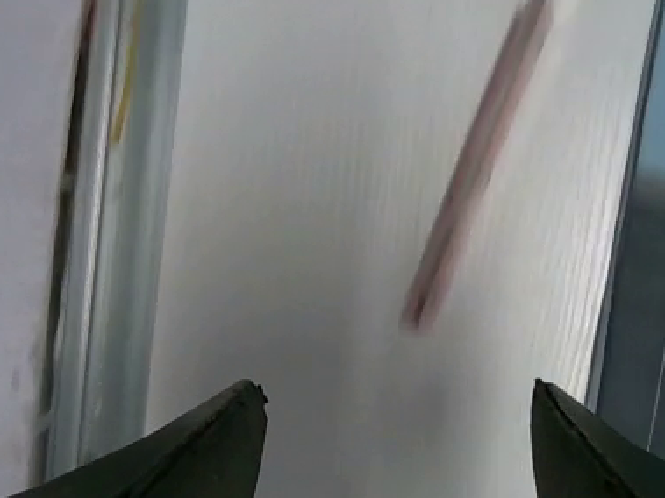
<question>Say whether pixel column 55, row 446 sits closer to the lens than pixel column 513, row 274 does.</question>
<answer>No</answer>
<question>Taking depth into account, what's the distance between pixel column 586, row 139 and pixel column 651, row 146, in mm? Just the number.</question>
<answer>21</answer>
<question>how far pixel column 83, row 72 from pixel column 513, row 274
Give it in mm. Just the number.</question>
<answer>173</answer>
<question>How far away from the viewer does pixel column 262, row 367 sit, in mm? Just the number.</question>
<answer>254</answer>
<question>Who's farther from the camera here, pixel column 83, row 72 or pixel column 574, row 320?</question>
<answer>pixel column 83, row 72</answer>
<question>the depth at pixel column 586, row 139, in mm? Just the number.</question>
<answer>229</answer>
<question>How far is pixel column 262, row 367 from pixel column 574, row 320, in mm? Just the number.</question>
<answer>113</answer>
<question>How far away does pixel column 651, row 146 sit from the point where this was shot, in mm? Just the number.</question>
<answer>222</answer>
